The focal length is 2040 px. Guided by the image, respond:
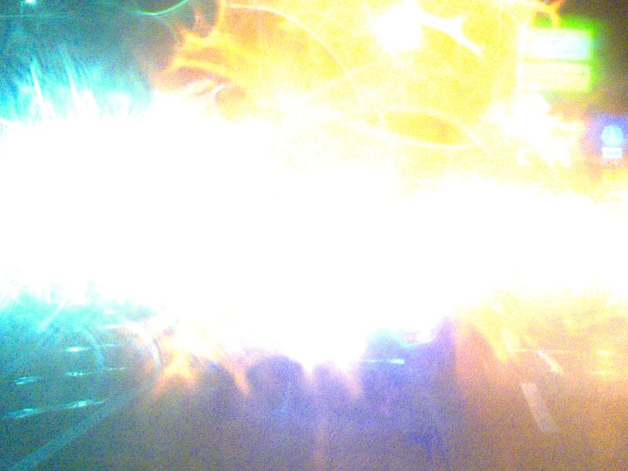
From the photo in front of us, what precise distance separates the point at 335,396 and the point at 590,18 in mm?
48309

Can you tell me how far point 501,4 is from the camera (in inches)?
2420

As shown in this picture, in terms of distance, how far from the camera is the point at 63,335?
19.5m

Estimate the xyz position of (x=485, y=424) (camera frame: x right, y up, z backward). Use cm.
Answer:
(120, -131, -1428)

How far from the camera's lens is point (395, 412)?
1431cm

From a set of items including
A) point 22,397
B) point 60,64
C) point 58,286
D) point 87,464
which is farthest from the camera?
point 60,64

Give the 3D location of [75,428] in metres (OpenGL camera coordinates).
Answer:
(-1.46, -1.18, -12.68)

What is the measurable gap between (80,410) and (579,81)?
4918 centimetres

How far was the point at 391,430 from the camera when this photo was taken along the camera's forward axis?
14.5 m

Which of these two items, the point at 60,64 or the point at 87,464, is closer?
the point at 87,464

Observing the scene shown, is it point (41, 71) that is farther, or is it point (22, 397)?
point (41, 71)

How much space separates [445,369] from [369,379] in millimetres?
543

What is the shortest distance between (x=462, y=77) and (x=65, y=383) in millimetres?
47304

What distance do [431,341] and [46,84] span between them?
63876mm

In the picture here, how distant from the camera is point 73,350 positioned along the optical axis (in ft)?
62.7

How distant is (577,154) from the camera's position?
202 feet

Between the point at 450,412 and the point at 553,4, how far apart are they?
48144mm

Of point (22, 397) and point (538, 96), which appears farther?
point (538, 96)

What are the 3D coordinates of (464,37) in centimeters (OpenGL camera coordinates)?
(456, 597, -6167)

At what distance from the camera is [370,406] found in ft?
47.1

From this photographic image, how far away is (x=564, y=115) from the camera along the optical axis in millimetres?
61585

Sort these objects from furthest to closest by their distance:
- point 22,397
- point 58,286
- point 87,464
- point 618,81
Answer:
point 618,81
point 58,286
point 22,397
point 87,464

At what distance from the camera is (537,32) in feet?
201
